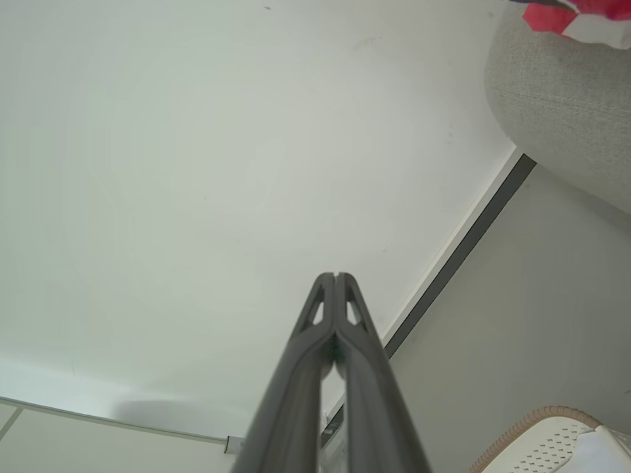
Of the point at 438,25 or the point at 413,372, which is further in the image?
the point at 413,372

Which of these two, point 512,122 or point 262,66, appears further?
point 262,66

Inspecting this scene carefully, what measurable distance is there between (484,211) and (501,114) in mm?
391

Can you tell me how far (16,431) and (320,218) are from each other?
865 mm

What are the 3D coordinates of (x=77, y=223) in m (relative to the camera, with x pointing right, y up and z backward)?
(-0.498, 0.027, -0.702)

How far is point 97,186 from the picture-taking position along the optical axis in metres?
0.67

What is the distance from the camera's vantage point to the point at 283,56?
0.56m

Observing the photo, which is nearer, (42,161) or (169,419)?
(42,161)

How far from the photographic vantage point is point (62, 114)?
601 millimetres

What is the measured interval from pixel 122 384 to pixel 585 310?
3.851ft

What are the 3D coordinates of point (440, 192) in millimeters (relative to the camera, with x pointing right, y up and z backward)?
(270, 96, -686)

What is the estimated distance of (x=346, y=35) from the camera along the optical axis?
54.9 cm

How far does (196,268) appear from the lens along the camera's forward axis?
2.517 feet

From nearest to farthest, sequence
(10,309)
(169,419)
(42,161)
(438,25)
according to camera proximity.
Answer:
1. (438,25)
2. (42,161)
3. (10,309)
4. (169,419)

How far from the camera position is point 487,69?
0.37m

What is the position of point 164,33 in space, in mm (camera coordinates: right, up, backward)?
(-240, 323, -547)

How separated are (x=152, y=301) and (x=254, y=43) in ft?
2.04

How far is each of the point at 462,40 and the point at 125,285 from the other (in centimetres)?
87.0

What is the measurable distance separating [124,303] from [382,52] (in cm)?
79.6

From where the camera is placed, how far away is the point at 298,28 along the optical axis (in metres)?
0.55

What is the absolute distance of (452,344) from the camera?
71.3 centimetres

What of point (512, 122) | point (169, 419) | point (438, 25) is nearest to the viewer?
point (512, 122)

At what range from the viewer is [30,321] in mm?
825
